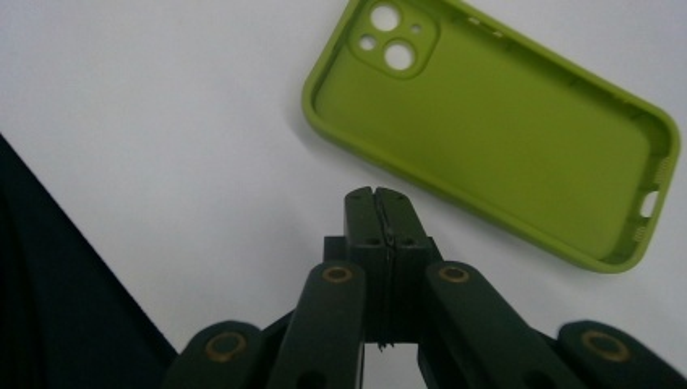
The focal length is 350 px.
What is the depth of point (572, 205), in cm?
15.6
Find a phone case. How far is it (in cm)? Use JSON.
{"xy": [438, 93], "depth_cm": 15.5}
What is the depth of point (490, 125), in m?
0.156
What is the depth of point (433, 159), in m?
0.152
